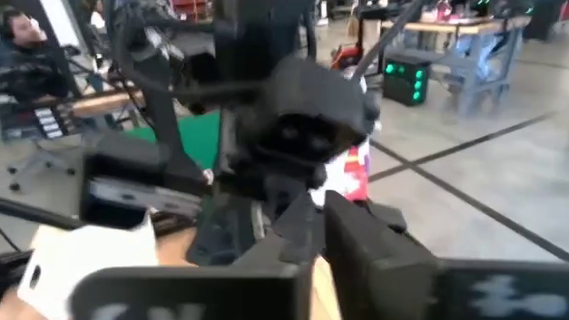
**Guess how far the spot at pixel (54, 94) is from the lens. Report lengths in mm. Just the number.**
1781

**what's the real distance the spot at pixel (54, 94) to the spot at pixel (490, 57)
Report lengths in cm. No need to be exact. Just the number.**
383

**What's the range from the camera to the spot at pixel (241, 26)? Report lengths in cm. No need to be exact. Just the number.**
18

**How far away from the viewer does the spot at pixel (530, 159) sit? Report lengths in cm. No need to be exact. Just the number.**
224

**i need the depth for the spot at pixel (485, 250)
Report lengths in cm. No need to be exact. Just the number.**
153

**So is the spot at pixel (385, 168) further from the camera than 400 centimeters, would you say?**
no

